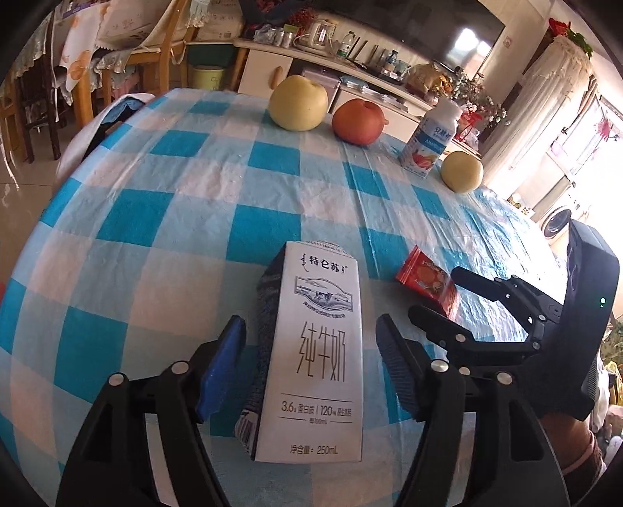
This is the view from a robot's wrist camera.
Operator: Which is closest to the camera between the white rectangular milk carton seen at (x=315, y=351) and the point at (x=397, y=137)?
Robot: white rectangular milk carton seen at (x=315, y=351)
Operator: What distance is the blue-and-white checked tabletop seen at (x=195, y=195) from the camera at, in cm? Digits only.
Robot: 17.8
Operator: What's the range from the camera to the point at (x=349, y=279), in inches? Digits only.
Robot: 5.9
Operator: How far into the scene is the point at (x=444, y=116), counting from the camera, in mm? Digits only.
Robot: 264
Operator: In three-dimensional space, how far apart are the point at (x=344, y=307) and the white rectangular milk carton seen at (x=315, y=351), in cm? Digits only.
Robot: 3.3
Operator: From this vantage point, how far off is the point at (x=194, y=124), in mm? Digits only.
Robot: 238
